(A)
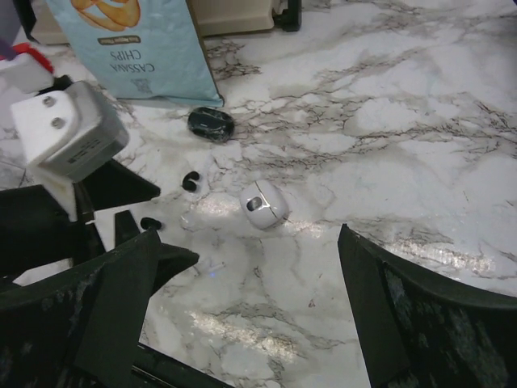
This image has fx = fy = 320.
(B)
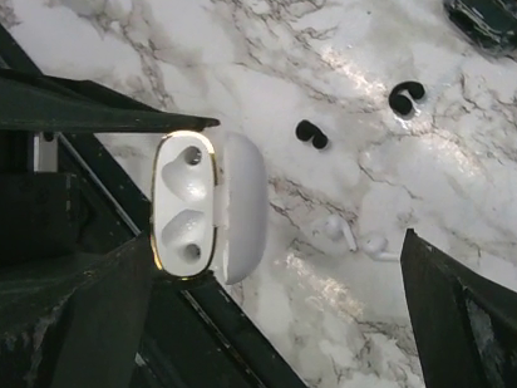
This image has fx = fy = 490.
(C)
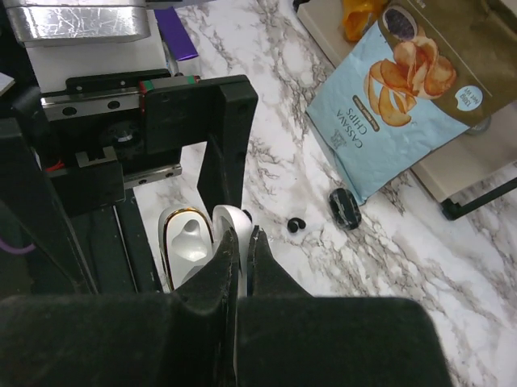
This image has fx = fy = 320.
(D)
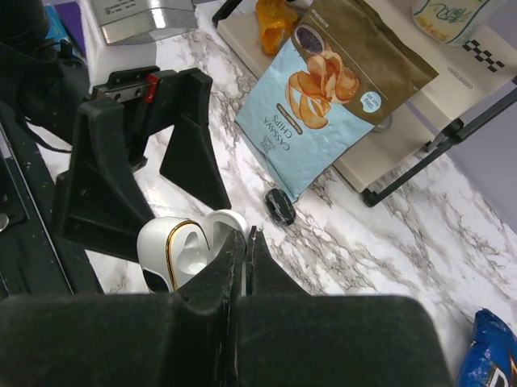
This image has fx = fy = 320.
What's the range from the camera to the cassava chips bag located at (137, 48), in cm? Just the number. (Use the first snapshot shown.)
37.4
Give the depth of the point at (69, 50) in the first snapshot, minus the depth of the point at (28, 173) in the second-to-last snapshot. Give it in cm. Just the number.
42.9
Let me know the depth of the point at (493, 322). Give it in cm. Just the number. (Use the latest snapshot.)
47.6
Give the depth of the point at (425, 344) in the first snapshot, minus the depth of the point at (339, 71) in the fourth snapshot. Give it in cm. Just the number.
-36.3
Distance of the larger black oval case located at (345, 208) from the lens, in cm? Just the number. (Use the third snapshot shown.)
46.9
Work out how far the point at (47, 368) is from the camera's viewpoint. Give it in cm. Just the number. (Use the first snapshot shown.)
7.3
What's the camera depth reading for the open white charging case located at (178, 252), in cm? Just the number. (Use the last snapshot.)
13.1
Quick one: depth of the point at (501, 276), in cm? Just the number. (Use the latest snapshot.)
58.4
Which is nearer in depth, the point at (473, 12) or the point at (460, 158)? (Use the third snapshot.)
point at (473, 12)
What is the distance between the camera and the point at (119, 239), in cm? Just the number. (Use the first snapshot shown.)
19.3
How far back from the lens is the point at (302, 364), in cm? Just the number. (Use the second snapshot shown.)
37.2
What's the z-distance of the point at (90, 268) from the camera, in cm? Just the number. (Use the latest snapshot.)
43.4
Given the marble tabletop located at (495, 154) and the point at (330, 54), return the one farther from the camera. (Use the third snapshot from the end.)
point at (330, 54)
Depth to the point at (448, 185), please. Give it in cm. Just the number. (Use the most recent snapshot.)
65.0
